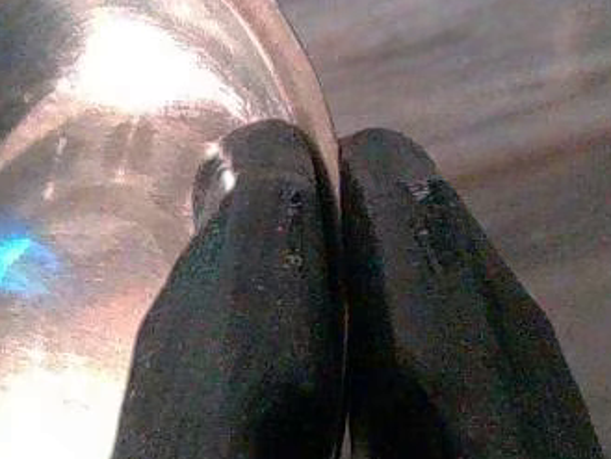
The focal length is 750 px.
How far from the camera would you say the point at (342, 350) is in inches?

2.9 inches

Estimate depth: the point at (407, 257). I need it in inches.

2.8 inches

In terms of distance from the camera, does the point at (64, 346) exceed the point at (309, 188)?

Yes

Is the point at (23, 394) at less than 3 inches from the camera?

No

Measure the straight-line distance from the point at (407, 257) to the point at (64, 346). I need it in inches.

4.2 inches

Tell me the distance from the viewpoint to the point at (552, 262). I need it in inches.

6.5 inches

